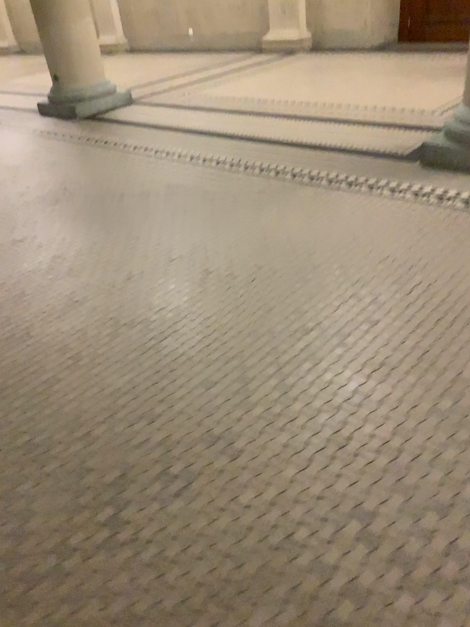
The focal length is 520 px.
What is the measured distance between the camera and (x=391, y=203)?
2496mm

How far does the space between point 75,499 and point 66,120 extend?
4.48 metres

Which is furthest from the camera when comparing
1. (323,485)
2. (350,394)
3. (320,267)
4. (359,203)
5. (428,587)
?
(359,203)

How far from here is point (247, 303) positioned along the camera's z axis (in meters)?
1.89

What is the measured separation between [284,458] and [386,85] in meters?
4.33

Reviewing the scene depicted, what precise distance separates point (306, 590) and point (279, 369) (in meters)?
0.66

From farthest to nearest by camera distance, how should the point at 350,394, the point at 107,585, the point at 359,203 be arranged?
1. the point at 359,203
2. the point at 350,394
3. the point at 107,585

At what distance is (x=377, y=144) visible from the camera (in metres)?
3.26

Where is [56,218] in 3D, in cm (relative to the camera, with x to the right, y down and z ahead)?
(-97, -49, 285)

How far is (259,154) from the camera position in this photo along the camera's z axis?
131 inches

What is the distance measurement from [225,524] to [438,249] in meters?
1.42

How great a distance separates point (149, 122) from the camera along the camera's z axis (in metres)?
4.43

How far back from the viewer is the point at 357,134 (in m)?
3.47

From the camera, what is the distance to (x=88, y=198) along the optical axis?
3.05 metres

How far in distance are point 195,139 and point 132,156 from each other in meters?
0.50

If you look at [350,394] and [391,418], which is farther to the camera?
[350,394]

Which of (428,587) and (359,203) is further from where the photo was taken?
(359,203)

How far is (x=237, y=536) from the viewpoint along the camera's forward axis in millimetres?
1130

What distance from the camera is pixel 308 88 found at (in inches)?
193

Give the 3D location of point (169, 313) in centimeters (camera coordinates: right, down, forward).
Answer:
(-24, 2, 190)

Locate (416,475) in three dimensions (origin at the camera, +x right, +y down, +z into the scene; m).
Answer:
(0.42, 0.39, 1.20)

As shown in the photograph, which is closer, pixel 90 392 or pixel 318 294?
pixel 90 392

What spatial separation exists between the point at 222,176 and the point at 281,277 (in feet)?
4.30
